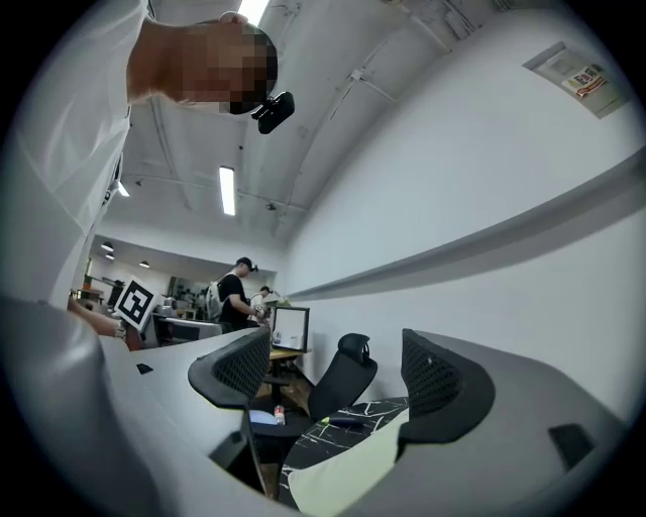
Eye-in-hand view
- The spot at pixel (372,364) is how far from the camera? I need it in mm. Answer in JSON.
- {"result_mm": 733}
- Let me know the depth of the spot at pixel (443,373). I need it in mm. Answer in JSON.
- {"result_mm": 41}
- Work out how far the spot at pixel (315,172) is from the camera's viewpoint. I need it in mm. Answer in JSON.
- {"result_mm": 2040}
- distance from camera to the spot at pixel (405,249)? I need it in mm. Answer in JSON.
- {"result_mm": 829}
- What's the distance to the spot at pixel (210,204) from the camera position? I need it in mm. Answer in JSON.
- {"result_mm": 2903}
- Could you estimate how far the spot at pixel (294,192) is from the camera? I need it in mm. Answer in JSON.
- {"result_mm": 2425}
